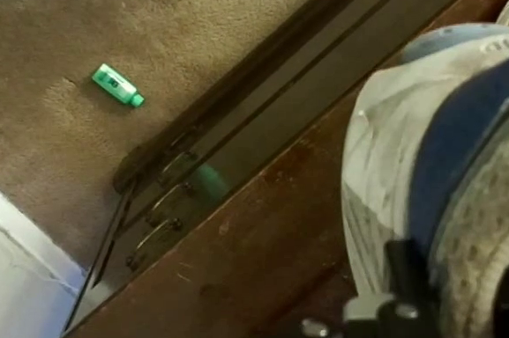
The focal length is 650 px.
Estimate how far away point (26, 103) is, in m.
1.24
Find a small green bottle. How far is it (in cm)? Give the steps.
Location: (116, 86)
Edge pixels: (96, 69), (141, 106)
Span in the image = √((141 − 96)² + (106 − 69)²) = 58 px
Real span ≈ 10.5 cm
Distance = focal length × real span / span in the image = 650 × 10.5 / 58 = 117.7 cm
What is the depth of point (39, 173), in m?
1.28
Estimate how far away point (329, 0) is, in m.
1.15
